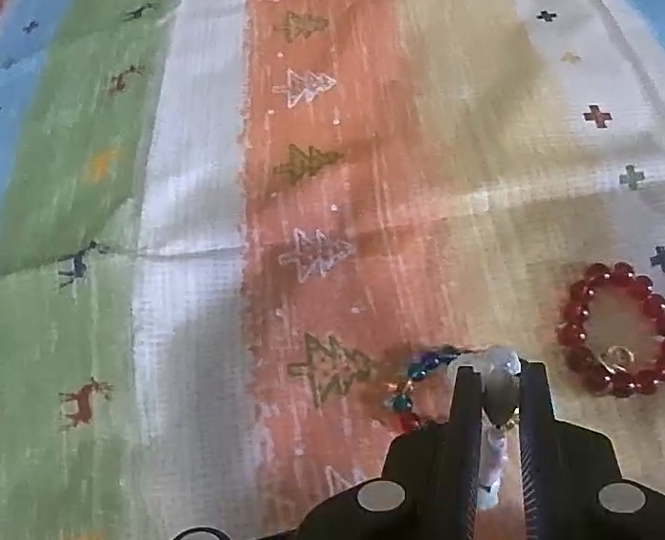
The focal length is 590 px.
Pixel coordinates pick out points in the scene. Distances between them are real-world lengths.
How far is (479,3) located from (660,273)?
0.262 metres

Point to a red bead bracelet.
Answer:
(621, 330)

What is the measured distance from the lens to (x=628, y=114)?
344 millimetres

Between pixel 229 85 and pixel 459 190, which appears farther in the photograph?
pixel 229 85

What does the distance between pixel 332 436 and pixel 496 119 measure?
0.218 m

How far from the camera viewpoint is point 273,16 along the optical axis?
430 mm

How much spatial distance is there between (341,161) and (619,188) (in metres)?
0.169

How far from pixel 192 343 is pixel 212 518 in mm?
91

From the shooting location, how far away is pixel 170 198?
1.151 feet

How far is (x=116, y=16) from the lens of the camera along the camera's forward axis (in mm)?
461

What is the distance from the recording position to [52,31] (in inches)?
18.51

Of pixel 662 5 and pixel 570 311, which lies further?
pixel 662 5

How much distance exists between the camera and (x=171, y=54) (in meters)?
0.421

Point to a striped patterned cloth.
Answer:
(392, 91)

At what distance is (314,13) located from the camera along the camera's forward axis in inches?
16.87

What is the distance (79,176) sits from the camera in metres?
0.371

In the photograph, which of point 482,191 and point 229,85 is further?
point 229,85

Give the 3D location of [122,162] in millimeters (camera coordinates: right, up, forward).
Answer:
(-143, 67, 371)

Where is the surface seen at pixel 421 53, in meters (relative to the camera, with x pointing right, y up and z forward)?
(0.058, 0.154, 0.394)
